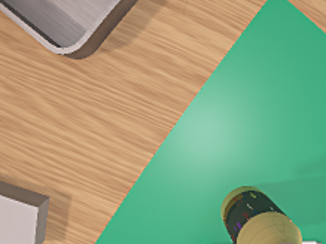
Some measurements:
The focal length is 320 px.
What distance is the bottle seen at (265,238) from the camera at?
I'd estimate 18.5 cm.

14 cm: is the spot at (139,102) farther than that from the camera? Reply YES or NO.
YES

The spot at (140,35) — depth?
About 26.5 cm from the camera.

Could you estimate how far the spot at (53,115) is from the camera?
27.2 cm or so.

